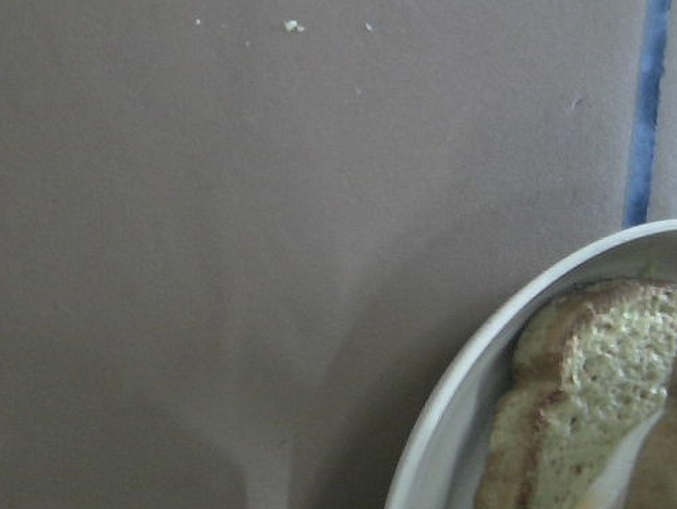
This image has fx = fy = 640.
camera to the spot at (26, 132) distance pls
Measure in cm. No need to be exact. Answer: Around 15 cm.
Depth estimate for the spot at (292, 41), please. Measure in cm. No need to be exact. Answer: Looks like 17 cm.
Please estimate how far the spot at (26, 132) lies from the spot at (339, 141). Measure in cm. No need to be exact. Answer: Somewhere around 8 cm.
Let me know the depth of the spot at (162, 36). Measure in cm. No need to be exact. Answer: The camera is 16 cm from the spot at (162, 36).
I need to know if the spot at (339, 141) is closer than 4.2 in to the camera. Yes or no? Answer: no
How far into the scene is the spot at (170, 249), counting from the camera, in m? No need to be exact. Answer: The spot at (170, 249) sits about 0.16 m away.
